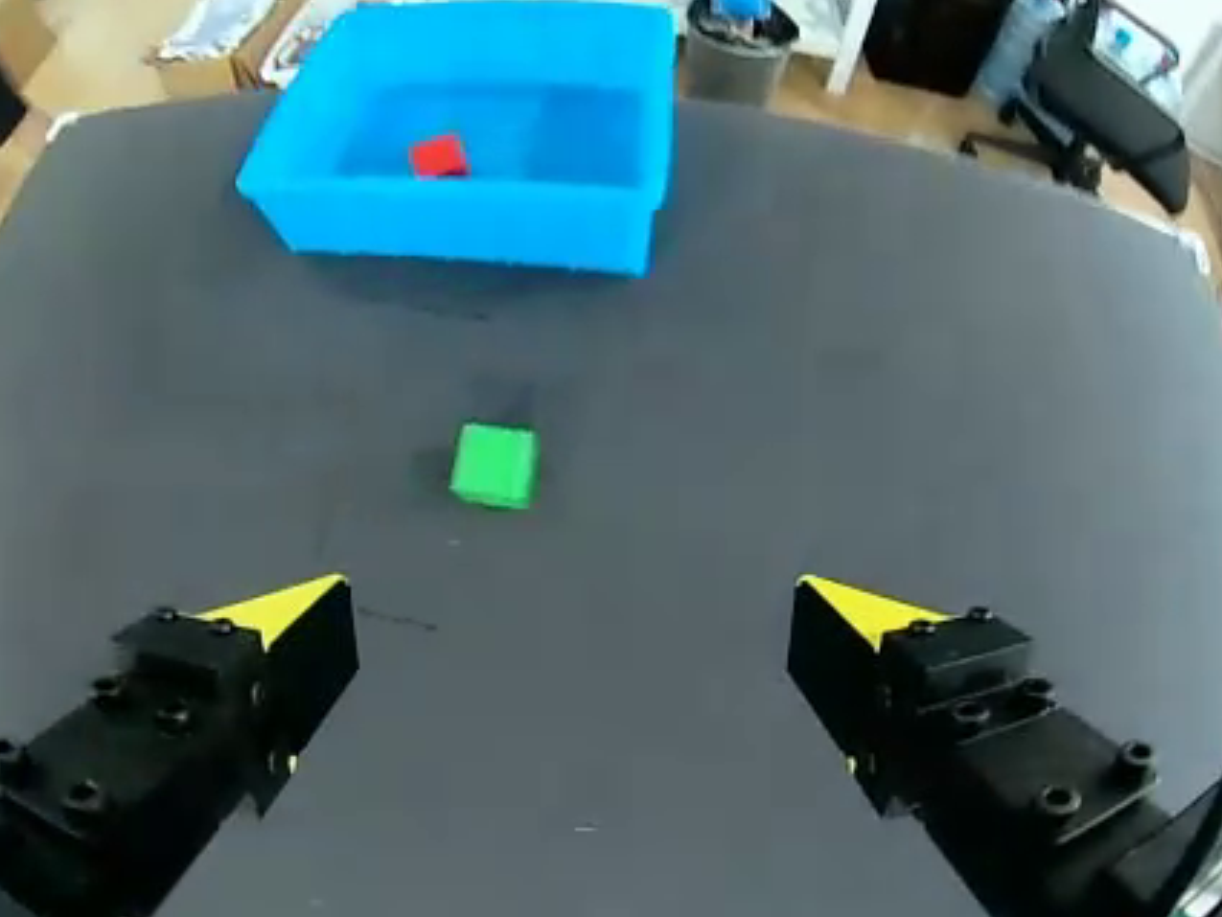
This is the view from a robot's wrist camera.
Depth of the box @ (447, 228) from the viewer (centimeters)? 30
What gripper opening do I need for the green cube @ (493, 464) (centimeters)? 4
Measure how far the box @ (447, 228) and the green cube @ (493, 464) are from each other. (in centimeters) 13
Give me the range from the camera to the green cube @ (493, 464). (in centimeters) 26
